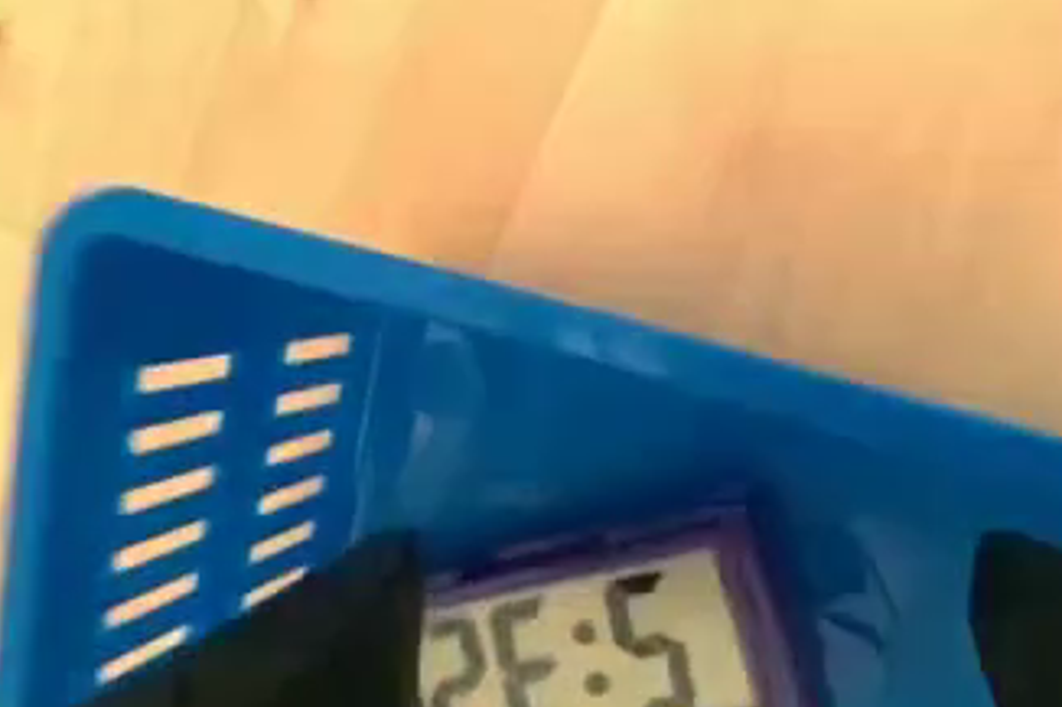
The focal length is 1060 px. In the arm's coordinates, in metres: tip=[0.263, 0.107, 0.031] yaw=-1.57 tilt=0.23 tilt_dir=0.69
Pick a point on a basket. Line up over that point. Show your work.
Basket: pixel (298, 392)
Going straight down, the gripper lands at: (716, 450)
Error right in the picture ≈ -0.059 m
Error up in the picture ≈ 0.010 m
Picture right, in the arm's axes = (cos(yaw), sin(yaw)) = (cos(-1.57), sin(-1.57)) = (0.001, -1.000)
Picture up, in the arm's axes = (-sin(yaw), cos(yaw)) = (1.000, 0.001)
Move = error right × picture right + error up × picture up = -0.059 × (0.001, -1.000) + 0.010 × (1.000, 0.001) = (0.010, 0.059) m
Target = tip + move = (0.263, 0.107) + (0.010, 0.059) = (0.273, 0.166) m
Length of the move = √(0.010² + 0.059²) = 0.060 m
Lined up before moving (within 0.02 m)? 0.060 ≥ 0.02, so no
